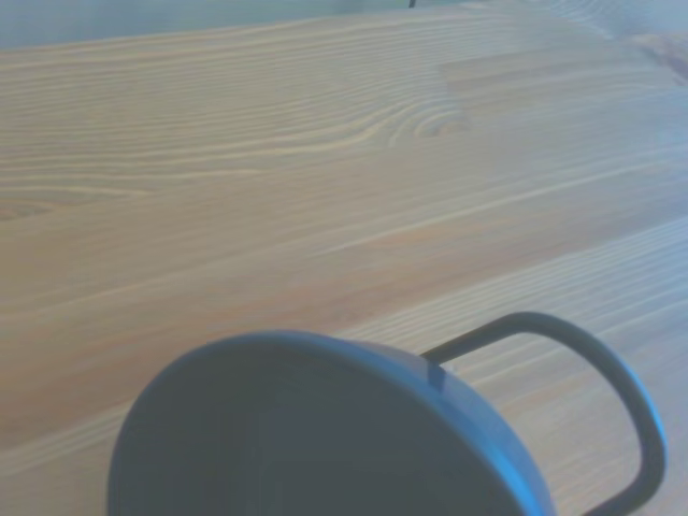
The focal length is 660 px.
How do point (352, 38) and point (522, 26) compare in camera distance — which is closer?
point (352, 38)

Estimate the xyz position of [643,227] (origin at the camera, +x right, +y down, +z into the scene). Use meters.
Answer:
(0.162, -0.018, 0.359)

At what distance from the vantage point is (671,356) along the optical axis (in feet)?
1.054

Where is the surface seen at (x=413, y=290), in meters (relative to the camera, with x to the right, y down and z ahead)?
(0.032, 0.013, 0.300)

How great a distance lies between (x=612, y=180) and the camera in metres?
0.371

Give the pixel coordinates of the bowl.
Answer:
[324,431]

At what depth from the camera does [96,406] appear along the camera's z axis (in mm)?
239

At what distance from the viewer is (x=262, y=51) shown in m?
0.347

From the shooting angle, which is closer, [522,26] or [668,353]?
[668,353]

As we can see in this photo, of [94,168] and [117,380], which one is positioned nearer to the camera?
[117,380]

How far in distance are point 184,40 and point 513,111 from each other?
183 mm

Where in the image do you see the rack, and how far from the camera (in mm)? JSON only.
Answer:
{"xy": [602, 360], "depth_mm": 309}

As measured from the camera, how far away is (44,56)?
30.8 cm

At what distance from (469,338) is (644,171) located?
0.168m

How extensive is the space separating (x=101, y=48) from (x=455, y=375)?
0.738 feet

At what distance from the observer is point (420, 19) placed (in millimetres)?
394

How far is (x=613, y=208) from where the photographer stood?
1.182 feet

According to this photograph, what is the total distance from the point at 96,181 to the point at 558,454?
227mm

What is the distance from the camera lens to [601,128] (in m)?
0.390
